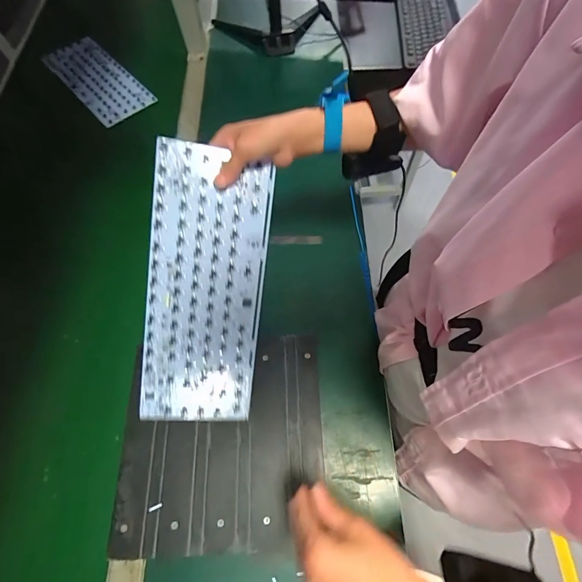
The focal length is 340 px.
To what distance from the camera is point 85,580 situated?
1.285 feet

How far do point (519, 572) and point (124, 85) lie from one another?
0.992 m

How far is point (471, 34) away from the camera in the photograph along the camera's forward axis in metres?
0.265

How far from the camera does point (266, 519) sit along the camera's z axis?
1.263 feet

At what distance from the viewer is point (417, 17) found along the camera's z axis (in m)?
0.927

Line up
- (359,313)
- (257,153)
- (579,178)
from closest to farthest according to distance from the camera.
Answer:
(579,178)
(257,153)
(359,313)

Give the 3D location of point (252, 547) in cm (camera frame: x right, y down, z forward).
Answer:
(-4.4, 28.9, 37.7)

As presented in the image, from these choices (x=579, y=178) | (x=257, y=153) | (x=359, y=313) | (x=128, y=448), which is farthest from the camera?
(x=359, y=313)

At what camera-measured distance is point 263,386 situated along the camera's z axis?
443 millimetres

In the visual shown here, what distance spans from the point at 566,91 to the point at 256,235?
28.5cm

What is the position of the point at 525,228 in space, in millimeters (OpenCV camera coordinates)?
(127, -33, 181)

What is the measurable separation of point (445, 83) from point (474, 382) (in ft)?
0.852

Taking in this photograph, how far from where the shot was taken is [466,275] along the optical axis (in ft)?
0.668

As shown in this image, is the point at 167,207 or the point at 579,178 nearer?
the point at 579,178

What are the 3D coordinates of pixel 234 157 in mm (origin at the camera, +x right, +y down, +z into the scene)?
(-59, -139, 356)

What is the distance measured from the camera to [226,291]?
0.393 meters

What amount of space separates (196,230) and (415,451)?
0.351 metres

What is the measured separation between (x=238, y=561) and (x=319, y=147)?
47.7 cm

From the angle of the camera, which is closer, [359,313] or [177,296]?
[177,296]

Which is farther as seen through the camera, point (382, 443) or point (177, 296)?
point (382, 443)

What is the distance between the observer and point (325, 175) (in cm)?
53.6

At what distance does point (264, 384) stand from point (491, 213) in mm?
339

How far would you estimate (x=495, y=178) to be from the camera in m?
0.204
